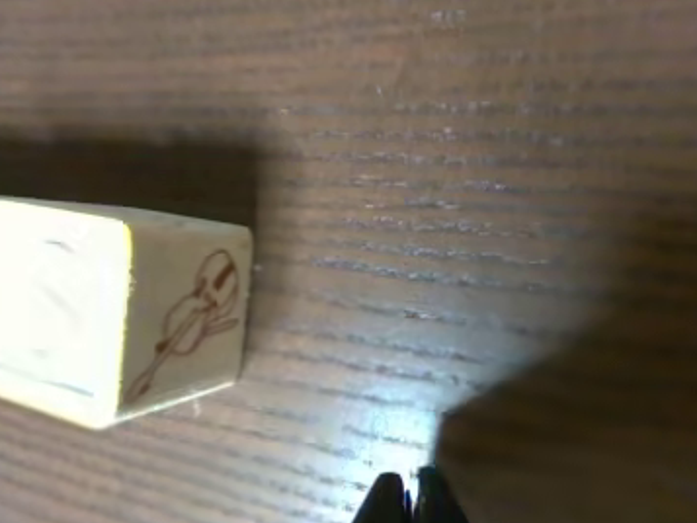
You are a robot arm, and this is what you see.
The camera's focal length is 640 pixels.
Input: For this image, is the pale yellow block seen at (73, 324) less than 120 millimetres away from the camera? Reply YES or NO.
Output: YES
Input: Work out which of pixel (623, 65) and pixel (45, 22) is closer to the camera.
Output: pixel (623, 65)
Input: Pixel (287, 258) is how far from the camera (mm)?
Output: about 113 millimetres
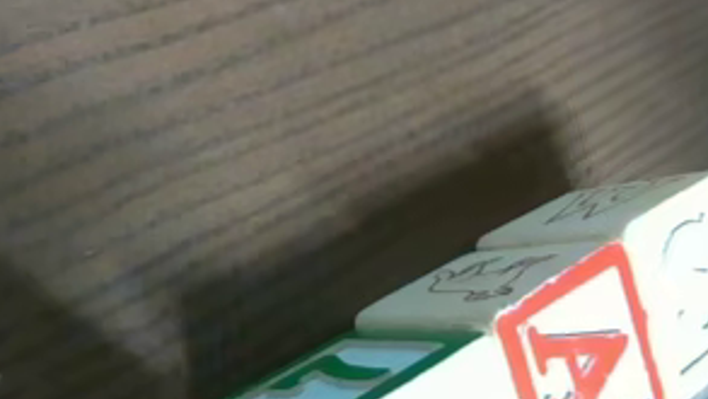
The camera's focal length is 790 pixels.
Input: For this image, is pixel (18, 380) less than 50 millimetres away from the camera? Reply YES or NO.
Output: NO
Input: Work out which of pixel (395, 313) and pixel (682, 158) is closer to the camera.
Output: pixel (395, 313)
Input: Pixel (305, 397) is how far from the camera (mm)?
Output: about 99 millimetres
